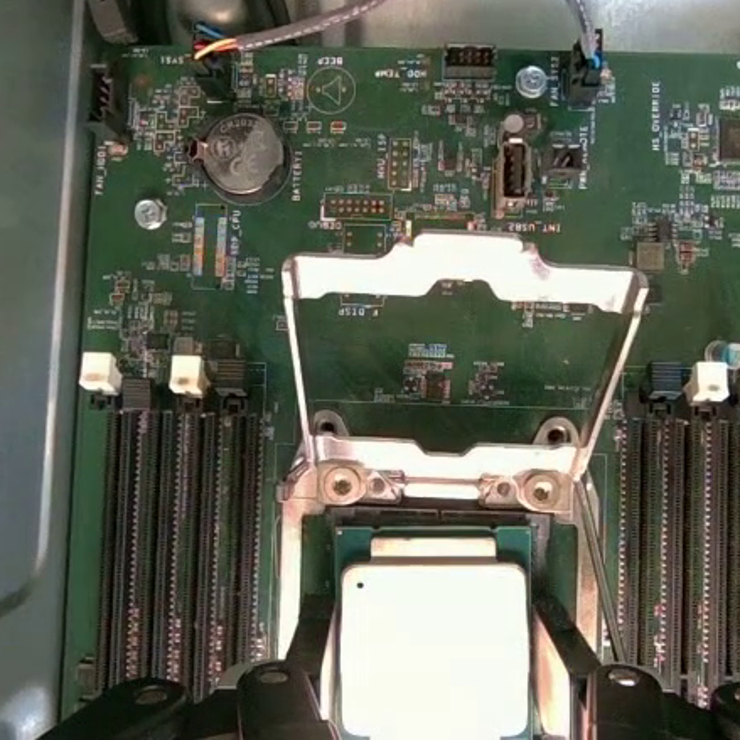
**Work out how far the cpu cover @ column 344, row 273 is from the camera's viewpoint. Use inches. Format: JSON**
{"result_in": 6.4}

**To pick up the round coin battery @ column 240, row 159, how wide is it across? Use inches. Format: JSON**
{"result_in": 0.8}

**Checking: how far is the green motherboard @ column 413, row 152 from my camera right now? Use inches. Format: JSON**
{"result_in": 6.5}

